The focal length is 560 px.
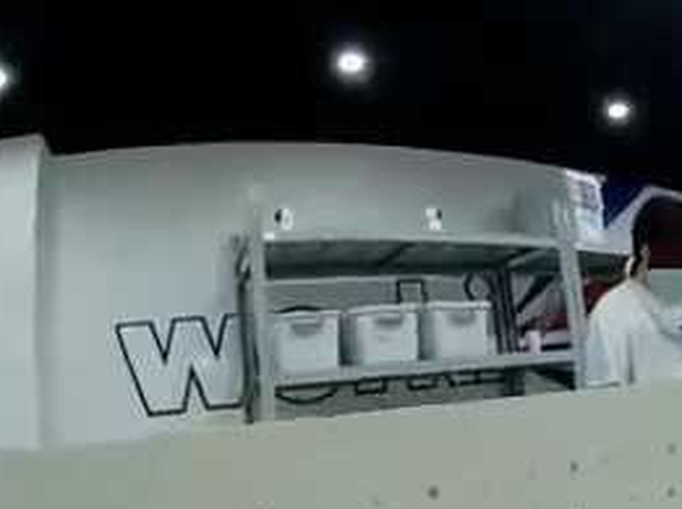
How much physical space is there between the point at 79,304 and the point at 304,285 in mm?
1131

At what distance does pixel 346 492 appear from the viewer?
208mm

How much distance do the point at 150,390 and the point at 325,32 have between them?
192.8 cm

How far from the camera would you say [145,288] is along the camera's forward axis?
2604mm

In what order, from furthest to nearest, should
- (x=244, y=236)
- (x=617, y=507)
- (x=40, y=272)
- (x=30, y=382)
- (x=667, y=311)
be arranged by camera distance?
(x=244, y=236)
(x=40, y=272)
(x=30, y=382)
(x=667, y=311)
(x=617, y=507)

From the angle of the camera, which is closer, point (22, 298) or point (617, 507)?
point (617, 507)

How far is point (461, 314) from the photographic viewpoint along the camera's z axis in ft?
7.78

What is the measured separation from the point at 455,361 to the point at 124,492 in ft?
7.22

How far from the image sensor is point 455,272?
306.0cm

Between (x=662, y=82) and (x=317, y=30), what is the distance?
212.9 centimetres

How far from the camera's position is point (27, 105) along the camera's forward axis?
252.4 centimetres

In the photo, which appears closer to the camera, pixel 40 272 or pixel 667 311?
pixel 667 311

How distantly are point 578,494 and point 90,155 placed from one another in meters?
2.98

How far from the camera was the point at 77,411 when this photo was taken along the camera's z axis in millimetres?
2330

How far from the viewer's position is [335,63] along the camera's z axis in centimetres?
258.3

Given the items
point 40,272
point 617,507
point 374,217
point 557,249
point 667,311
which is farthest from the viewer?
point 374,217

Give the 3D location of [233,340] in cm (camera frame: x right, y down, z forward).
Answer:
(-52.2, 41.1, 263.7)

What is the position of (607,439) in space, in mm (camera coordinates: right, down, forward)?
(139, 88, 249)

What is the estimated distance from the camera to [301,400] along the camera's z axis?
101.19 inches

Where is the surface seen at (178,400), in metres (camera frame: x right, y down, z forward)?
(-0.774, 0.671, 2.476)

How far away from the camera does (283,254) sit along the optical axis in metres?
2.38

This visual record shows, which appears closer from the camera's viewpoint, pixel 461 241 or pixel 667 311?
pixel 667 311

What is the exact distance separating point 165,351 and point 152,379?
15.2 centimetres
